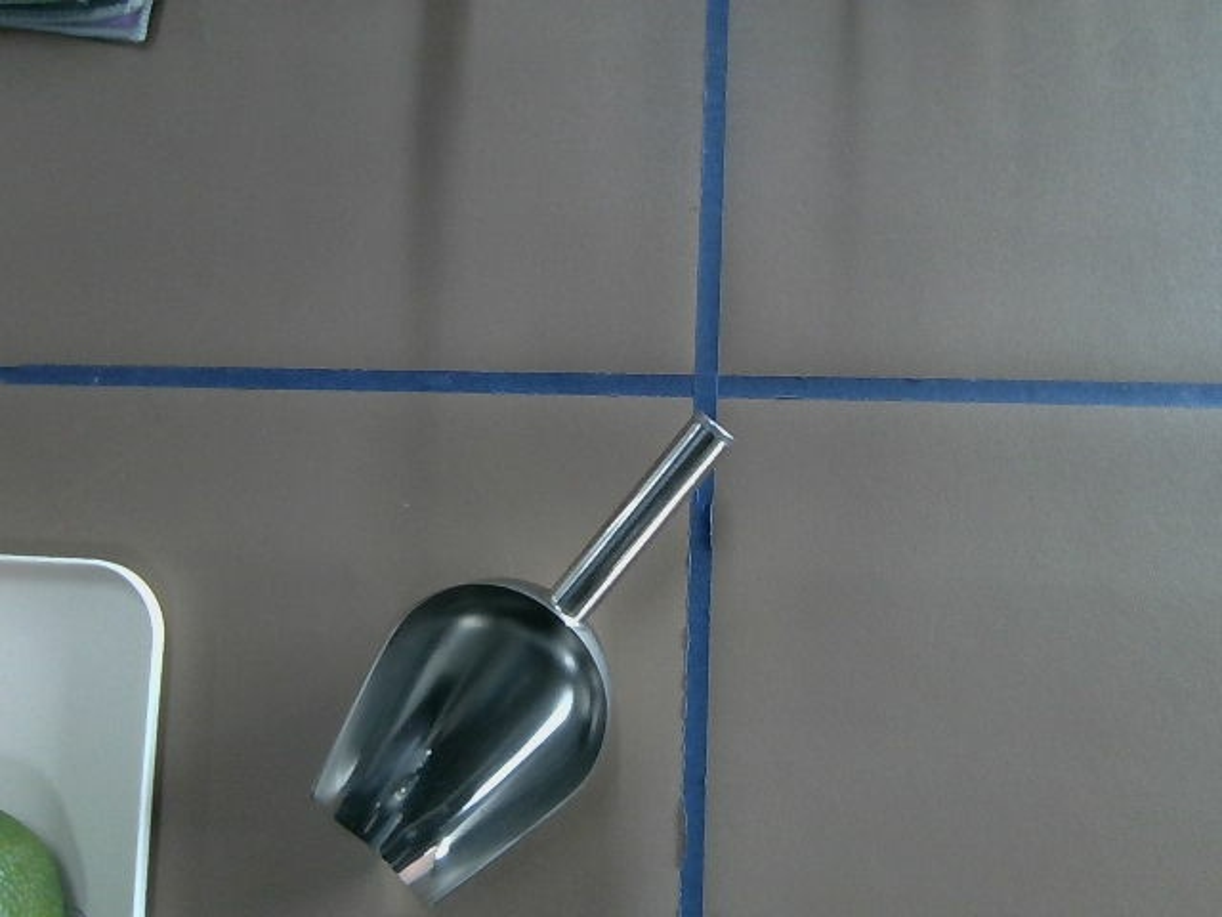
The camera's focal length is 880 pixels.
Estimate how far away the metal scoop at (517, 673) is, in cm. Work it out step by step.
True size ≈ 23.1 cm
Endpoints: (366, 841), (731, 438)
Size in pixels = √((731 − 366)² + (841 − 438)²) = 544 px
Distance = focal length × true size / size in pixels = 880 × 23.1 / 544 = 37.4 cm
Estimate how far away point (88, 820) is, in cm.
40.5
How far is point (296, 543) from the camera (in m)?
0.408
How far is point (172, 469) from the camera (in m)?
0.416
